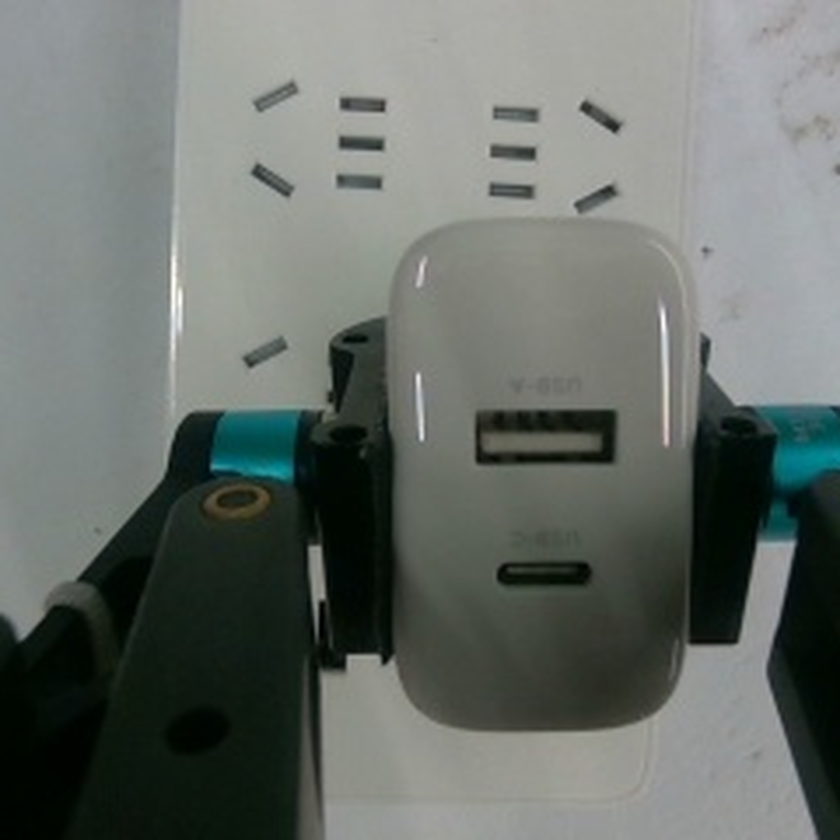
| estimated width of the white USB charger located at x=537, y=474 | 1.4 inches |
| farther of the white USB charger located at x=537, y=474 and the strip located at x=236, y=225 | the strip |
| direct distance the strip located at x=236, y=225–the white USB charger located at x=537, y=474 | 2.8 inches |
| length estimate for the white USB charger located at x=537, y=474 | 2.4 inches |
